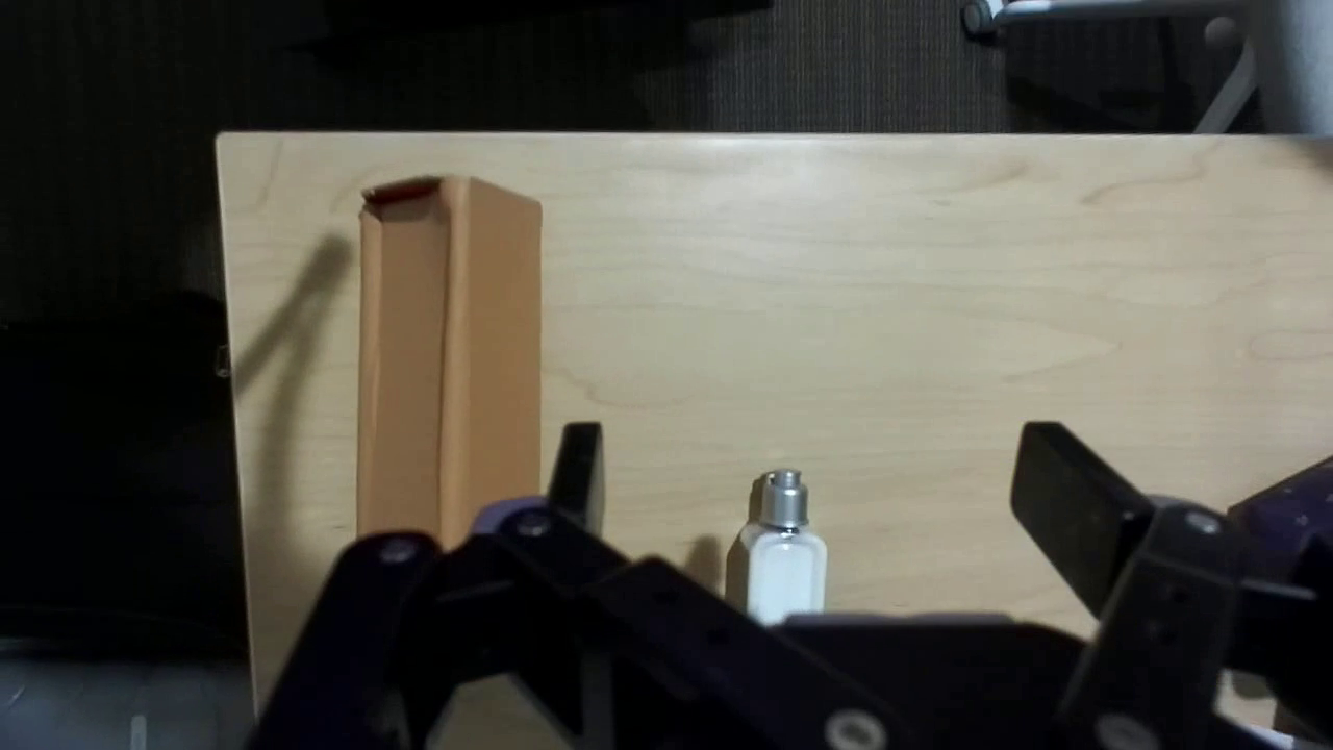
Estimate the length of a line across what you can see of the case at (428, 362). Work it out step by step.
True size ≈ 6.7 cm
Edge pixels: (360, 362), (540, 362)
Size in the image = 540 - 360 = 180 px
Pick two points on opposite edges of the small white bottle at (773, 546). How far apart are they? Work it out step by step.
True size ≈ 3.0 cm
Edge pixels: (744, 549), (824, 543)
Size in the image = sqrt((824 - 744)^2 + (549 - 543)^2) = 80 px
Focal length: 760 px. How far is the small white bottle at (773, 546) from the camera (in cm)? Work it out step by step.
Depth = focal length * true size / size in the image = 760 * 3.0 / 80 = 28.5 cm
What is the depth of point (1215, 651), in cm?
8.3
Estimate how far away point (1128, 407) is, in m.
0.331
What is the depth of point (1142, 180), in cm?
32.4
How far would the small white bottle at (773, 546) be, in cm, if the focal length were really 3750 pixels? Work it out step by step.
Depth = focal length * true size / size in the image = 3750 * 3.0 / 80 = 140.6 cm
